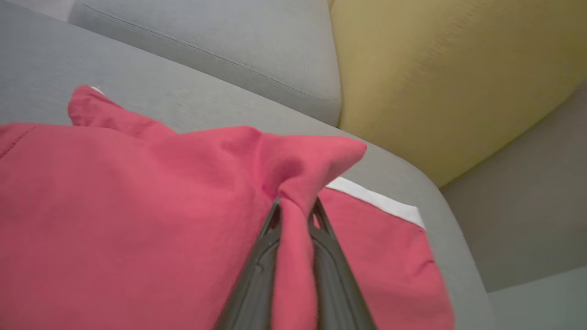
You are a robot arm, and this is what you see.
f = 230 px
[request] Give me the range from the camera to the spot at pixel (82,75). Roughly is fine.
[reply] 0.21 m
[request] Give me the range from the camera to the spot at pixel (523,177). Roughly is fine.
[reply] 0.42 m
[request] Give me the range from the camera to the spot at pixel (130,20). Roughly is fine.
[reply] 0.37 m
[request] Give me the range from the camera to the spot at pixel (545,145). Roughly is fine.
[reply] 0.40 m
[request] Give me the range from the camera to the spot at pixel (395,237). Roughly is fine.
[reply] 0.20 m
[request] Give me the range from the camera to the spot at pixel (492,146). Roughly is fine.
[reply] 0.45 m
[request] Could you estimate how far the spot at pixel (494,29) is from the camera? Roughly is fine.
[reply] 0.30 m
